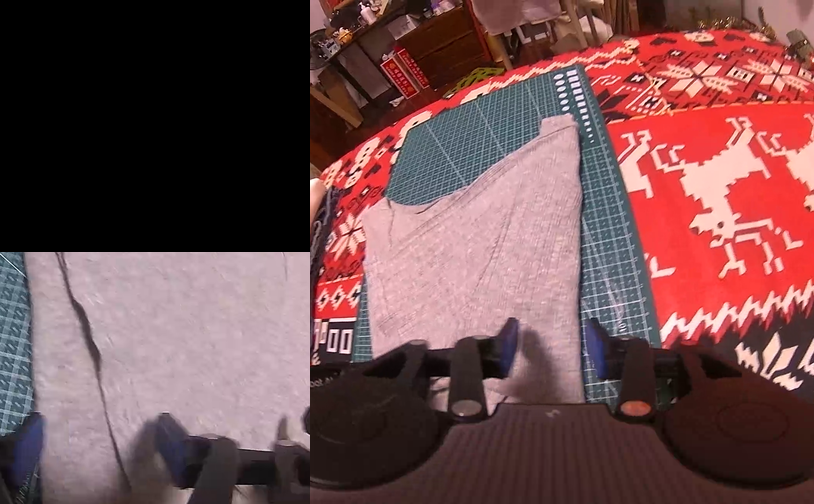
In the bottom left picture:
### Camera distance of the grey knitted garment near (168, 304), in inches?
approx. 8.0 in

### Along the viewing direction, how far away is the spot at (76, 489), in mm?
approx. 165 mm

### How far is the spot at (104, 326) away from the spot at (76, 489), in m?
approx. 0.084 m

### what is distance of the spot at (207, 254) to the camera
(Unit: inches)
approx. 9.0 in

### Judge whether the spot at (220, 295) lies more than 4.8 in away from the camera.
yes

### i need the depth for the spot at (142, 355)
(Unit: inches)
approx. 7.4 in

